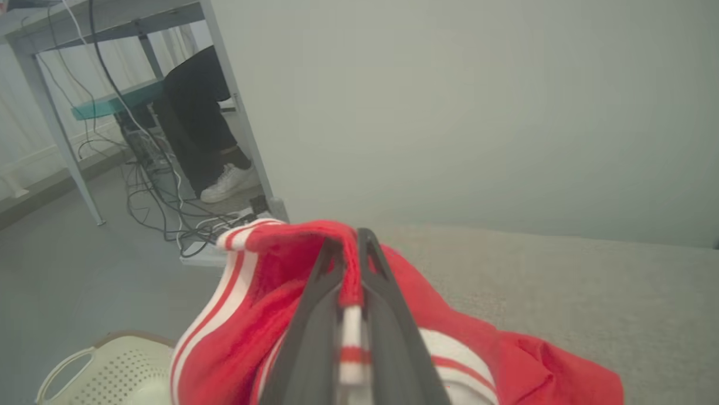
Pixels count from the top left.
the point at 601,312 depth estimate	23.1 cm.
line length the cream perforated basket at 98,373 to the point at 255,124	60.9 cm.
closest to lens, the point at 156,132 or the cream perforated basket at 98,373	The cream perforated basket at 98,373.
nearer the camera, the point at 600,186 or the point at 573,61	The point at 573,61.
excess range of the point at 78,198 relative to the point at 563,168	109.7 cm.
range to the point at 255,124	64.5 cm.
